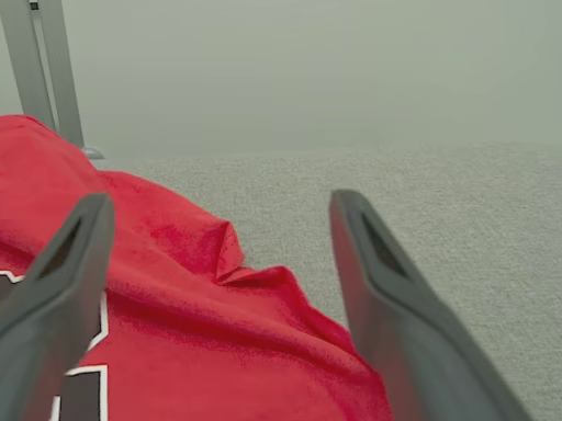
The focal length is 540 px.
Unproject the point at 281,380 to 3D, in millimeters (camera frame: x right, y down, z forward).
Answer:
(0, 70, 233)

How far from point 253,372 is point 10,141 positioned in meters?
0.175

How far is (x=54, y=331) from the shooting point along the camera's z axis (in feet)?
0.249

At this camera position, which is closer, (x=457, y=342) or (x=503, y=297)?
(x=457, y=342)

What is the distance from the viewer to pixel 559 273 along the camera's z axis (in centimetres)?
33.6

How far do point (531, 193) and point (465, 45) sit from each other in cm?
38.0

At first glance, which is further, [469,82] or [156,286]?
[469,82]

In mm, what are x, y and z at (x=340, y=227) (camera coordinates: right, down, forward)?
(11, 3, 102)

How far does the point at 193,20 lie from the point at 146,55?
0.254ft

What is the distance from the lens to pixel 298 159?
1.482 feet

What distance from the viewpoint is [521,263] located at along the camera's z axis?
1.123ft

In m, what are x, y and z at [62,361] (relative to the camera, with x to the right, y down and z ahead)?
(-0.032, 0.023, 0.079)

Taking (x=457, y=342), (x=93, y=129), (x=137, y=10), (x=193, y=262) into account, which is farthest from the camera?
(x=93, y=129)

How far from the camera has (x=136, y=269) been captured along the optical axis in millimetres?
246

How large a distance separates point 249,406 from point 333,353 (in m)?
0.041

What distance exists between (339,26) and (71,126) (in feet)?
1.261

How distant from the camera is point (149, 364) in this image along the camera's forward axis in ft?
0.759

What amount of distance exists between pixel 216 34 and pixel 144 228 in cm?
45.3

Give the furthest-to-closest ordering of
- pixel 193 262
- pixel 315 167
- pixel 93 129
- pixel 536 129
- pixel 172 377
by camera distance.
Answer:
pixel 536 129 > pixel 93 129 > pixel 315 167 > pixel 193 262 > pixel 172 377

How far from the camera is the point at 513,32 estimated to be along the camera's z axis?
73.3cm

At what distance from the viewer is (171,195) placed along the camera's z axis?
30.8 centimetres

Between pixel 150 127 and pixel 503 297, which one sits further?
pixel 150 127

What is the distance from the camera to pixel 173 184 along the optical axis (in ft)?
1.328
